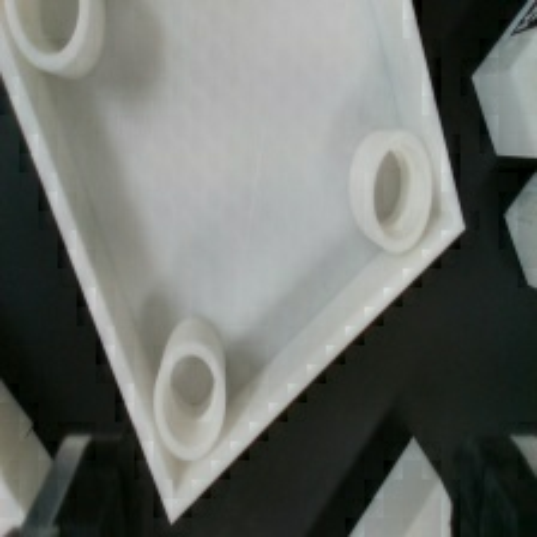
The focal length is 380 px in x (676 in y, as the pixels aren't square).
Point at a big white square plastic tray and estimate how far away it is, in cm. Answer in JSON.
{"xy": [202, 166], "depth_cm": 19.4}
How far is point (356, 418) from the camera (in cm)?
22.1
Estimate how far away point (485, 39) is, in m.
0.207
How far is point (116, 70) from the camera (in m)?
0.184
